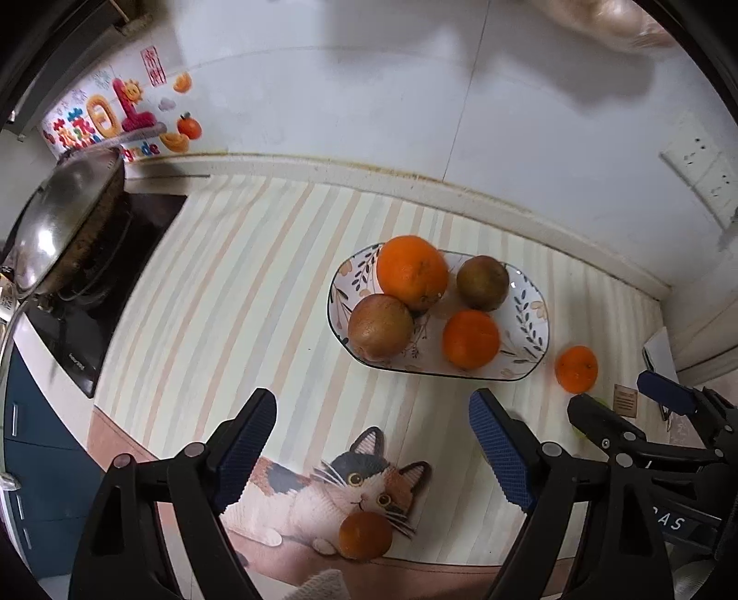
Input: Pixel [419, 81] is how far from the camera?
Options: 23.4cm | 12.6cm
Output: 23.4cm
Input: Out of pixel [545, 121] and pixel [236, 299], which is closer in?
Options: pixel [545, 121] | pixel [236, 299]
Output: pixel [545, 121]
Input: How far is pixel [178, 158] from me, looking through this camera?
Options: 40.4cm | 82.8cm
Output: 40.4cm
Input: I want to know how far pixel [545, 121] is from pixel [178, 158].
Options: 41.3cm | 61.7cm
Output: 61.7cm
